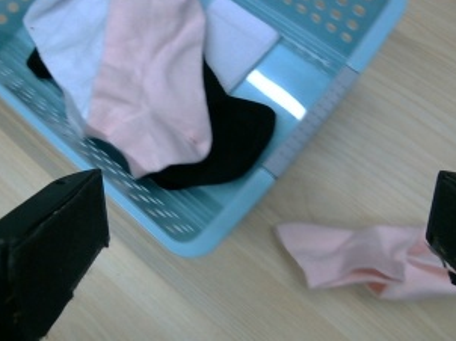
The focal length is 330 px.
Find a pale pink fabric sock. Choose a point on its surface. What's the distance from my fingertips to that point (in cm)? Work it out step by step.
Where the fingertips would meet: pixel (262, 178), depth ≈ 11.2 cm
Pale pink fabric sock: pixel (148, 110), depth ≈ 24.0 cm
Forward = object depth - fingertip depth = 24.0 - 11.2 = 12.8 cm
Right of the fingertips ≈ -7.3 cm
Down from the fingertips ≈ -4.2 cm
Total distance = √(forward² + right² + down²) = √(12.8² + (-7.3)² + (-4.2)²) = 15.3 cm
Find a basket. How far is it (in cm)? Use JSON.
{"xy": [334, 15], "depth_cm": 25.3}
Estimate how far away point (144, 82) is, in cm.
24.6
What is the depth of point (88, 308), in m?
0.250
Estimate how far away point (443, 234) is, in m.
0.083
